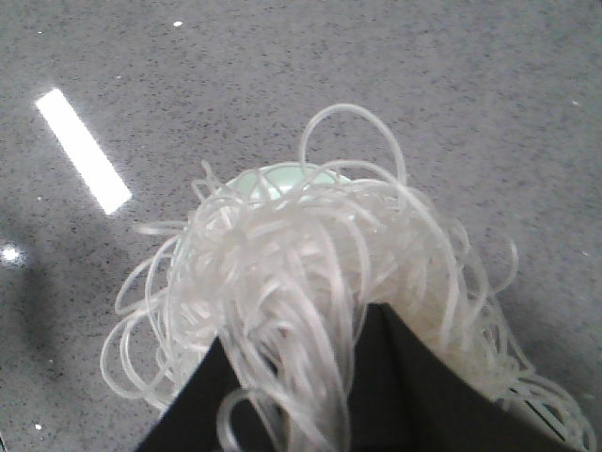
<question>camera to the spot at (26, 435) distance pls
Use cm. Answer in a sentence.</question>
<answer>The camera is separated from the spot at (26, 435) by 36.2 cm.</answer>
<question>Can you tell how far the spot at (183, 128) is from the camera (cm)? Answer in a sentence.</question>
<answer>Measured from the camera, the spot at (183, 128) is 45.5 cm away.</answer>
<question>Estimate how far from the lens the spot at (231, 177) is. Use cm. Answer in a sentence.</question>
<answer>Relative to the camera, the spot at (231, 177) sits at a depth of 42.1 cm.</answer>
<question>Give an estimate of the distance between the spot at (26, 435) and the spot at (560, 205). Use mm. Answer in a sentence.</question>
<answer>From the spot at (26, 435) to the spot at (560, 205) it is 447 mm.</answer>
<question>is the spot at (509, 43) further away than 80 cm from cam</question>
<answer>no</answer>
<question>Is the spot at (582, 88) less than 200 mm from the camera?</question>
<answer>no</answer>
